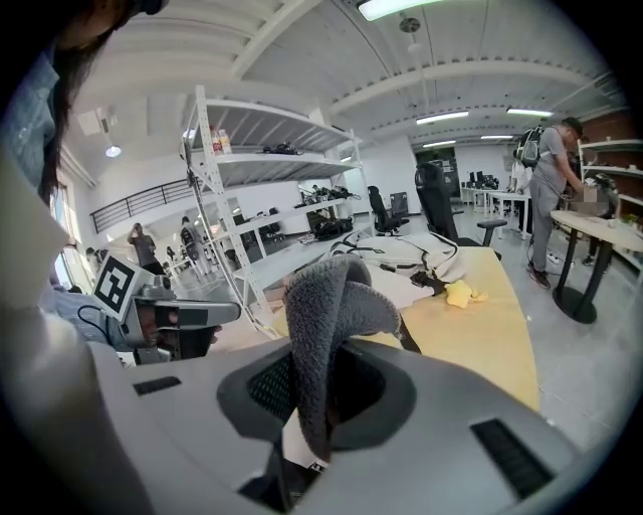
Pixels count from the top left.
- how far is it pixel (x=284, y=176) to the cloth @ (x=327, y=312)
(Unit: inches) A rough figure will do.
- 73 inches
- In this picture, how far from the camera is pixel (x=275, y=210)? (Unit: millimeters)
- 4906 millimeters
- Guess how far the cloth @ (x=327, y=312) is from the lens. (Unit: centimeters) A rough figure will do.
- 8 centimeters
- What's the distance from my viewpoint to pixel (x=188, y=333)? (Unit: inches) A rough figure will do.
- 6 inches
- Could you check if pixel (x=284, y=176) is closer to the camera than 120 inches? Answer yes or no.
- yes
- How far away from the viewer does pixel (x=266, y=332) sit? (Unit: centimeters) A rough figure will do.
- 130 centimeters
